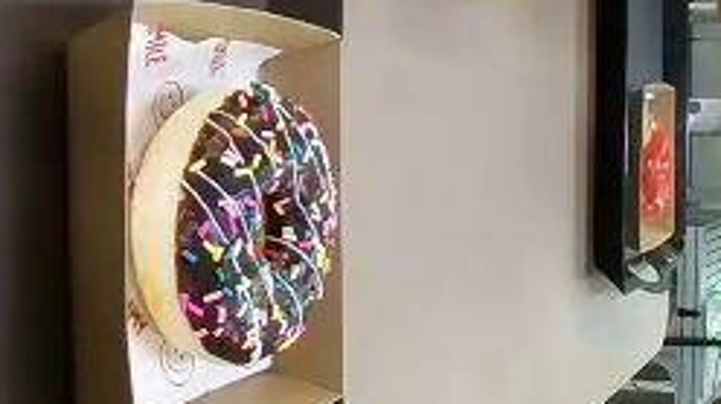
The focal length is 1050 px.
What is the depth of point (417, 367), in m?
0.56
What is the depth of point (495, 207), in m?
0.66
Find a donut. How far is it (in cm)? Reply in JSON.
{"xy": [234, 219], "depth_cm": 32.8}
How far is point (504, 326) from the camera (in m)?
0.69
